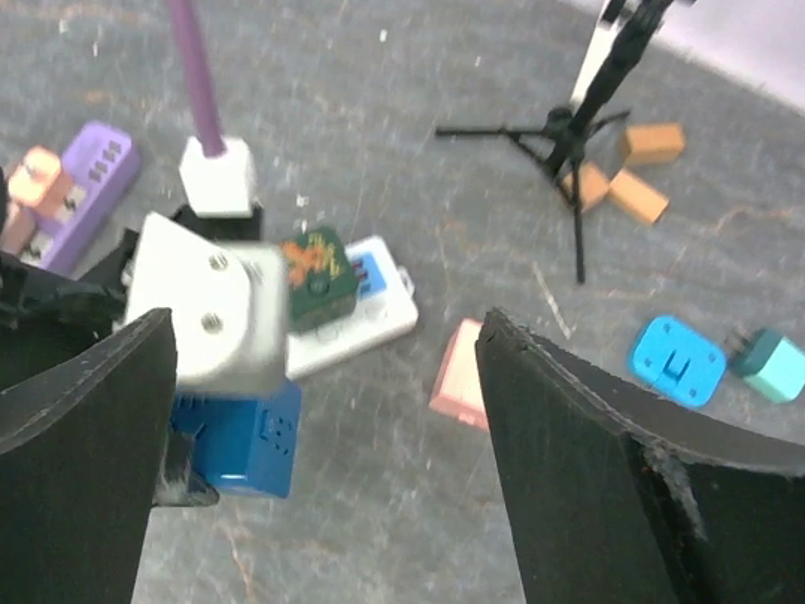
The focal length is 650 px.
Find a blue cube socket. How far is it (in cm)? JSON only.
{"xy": [677, 361], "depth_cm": 50.8}
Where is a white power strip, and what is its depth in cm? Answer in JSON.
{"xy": [382, 319], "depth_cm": 50.3}
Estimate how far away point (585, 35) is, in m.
0.655
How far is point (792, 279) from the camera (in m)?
0.554
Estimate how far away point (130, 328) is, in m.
0.127
